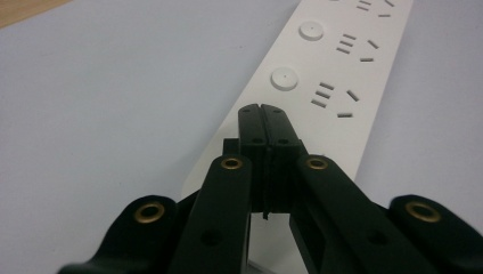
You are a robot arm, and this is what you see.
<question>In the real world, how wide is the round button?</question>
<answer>1.5 cm</answer>
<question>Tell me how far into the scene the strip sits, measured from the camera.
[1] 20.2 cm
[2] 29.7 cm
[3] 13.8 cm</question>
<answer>[3]</answer>
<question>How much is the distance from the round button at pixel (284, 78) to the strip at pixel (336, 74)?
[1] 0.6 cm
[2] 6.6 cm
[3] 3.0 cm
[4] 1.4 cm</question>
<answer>[3]</answer>
